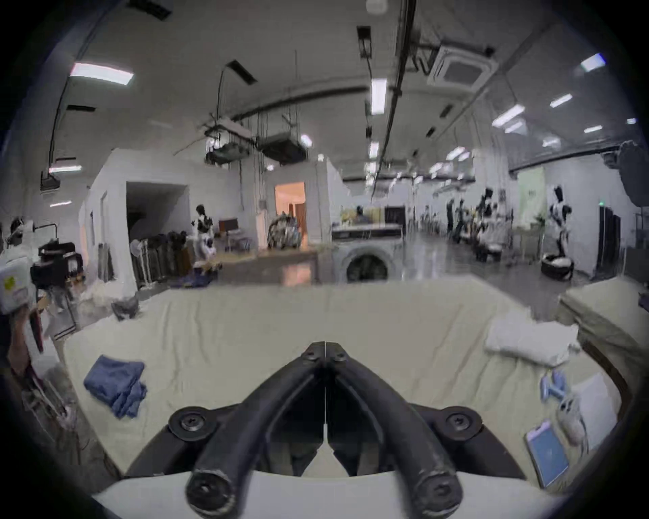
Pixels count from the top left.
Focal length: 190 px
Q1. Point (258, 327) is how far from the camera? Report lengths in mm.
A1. Depth: 652 mm.

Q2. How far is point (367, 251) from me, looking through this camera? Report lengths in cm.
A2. Maybe 146.8 cm.

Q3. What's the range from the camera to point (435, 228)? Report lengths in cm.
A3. It's roughly 650.4 cm from the lens.

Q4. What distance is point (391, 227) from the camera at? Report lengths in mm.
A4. Close to 1429 mm.

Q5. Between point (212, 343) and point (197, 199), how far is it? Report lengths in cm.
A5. That's roughly 531.5 cm.

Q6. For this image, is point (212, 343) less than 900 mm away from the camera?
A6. Yes.

